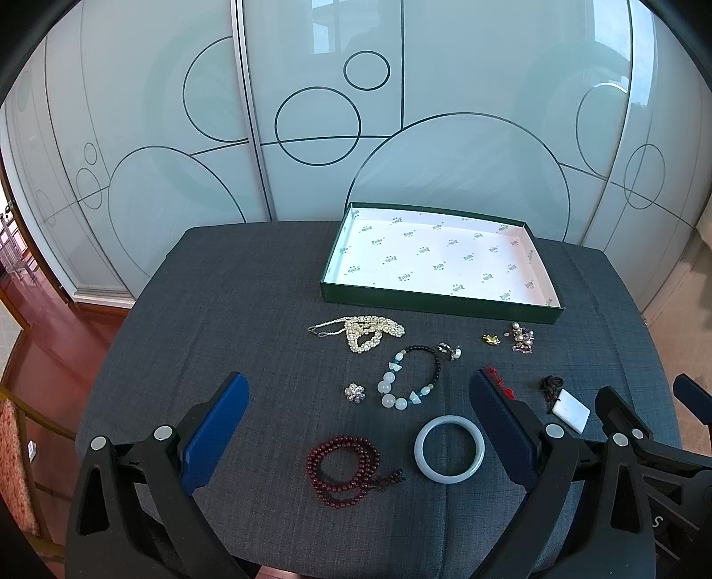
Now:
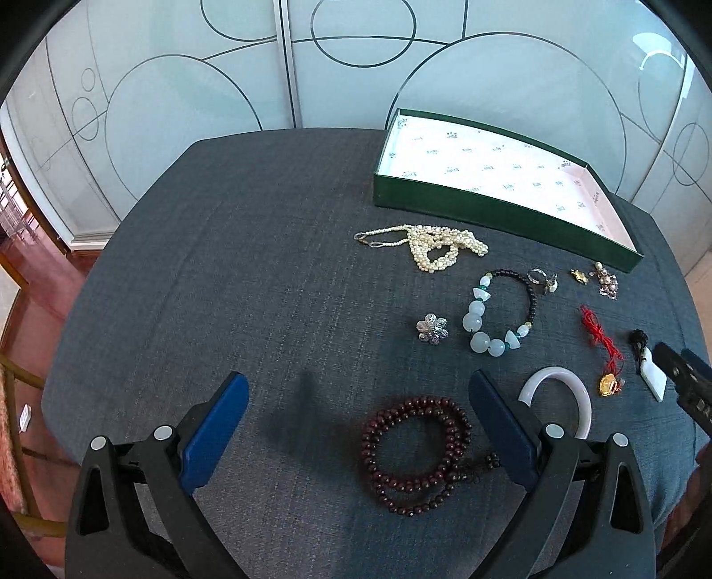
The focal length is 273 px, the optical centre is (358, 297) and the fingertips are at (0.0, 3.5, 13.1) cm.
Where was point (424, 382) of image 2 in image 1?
[348, 427]
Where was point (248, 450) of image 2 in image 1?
[242, 467]
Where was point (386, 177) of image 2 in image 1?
[328, 285]
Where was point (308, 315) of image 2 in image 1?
[277, 386]
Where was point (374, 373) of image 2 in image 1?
[317, 421]
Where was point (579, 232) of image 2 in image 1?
[490, 304]
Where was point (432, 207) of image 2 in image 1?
[365, 301]
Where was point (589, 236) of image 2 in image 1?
[500, 305]
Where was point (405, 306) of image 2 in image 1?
[339, 378]
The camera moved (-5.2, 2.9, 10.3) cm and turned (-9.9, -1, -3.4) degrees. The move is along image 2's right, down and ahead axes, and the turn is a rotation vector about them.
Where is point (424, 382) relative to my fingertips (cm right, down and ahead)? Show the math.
In image 1: (348, 427)
Lens distortion: small
Corrected for the turn = (348, 427) rotated by (9.9, 1, 3.4) degrees = (347, 372)
Disparity in x = 347 - 424 = -77 px
Pixels from centre = 347 - 358 = -11 px
Depth = (focal length * move right - pixels from centre * move ahead) / disparity = (273 * (-5.2) - (-11) * 10.3) / (-77) = (-1419.6 - (-113.3)) / (-77) = -1306.3 / (-77) = 17.0 cm
Right of the camera: about 4.3 cm
Down from the camera: about 5.6 cm
From the fingertips = (right, down, depth) - fingertips = (4.3, 5.6, 17.0) - (0.0, 3.5, 13.1) = (4.3, 2.1, 3.9) cm
Between the fingers? no
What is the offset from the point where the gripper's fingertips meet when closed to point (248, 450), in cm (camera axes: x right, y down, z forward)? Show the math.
In image 1: (242, 467)
Lens distortion: too large to triangulate
Depth by eye: about 13.8 cm
Right of the camera: about -6.7 cm
Down from the camera: about 9.3 cm
From the fingertips = (right, down, depth) - fingertips = (-6.7, 9.3, 13.8) - (0.0, 3.5, 13.1) = (-6.7, 5.8, 0.7) cm
Between the fingers? no
